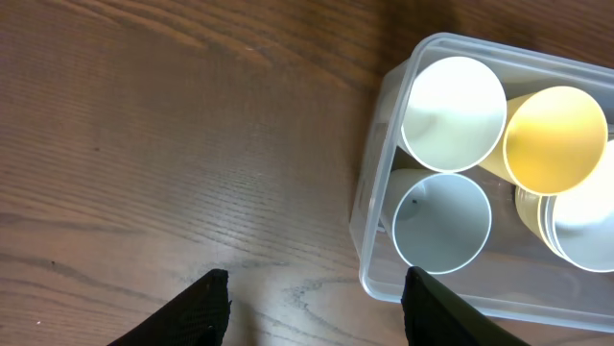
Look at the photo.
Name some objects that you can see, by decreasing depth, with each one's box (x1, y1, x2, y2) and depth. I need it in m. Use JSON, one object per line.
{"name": "white cup", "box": [546, 141, 614, 272], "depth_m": 0.308}
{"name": "yellow cup", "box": [515, 187, 562, 257], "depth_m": 0.285}
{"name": "white cup", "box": [381, 169, 492, 274], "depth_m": 0.280}
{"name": "white cup", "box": [398, 57, 507, 173], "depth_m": 0.258}
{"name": "yellow cup", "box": [480, 86, 607, 196], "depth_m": 0.246}

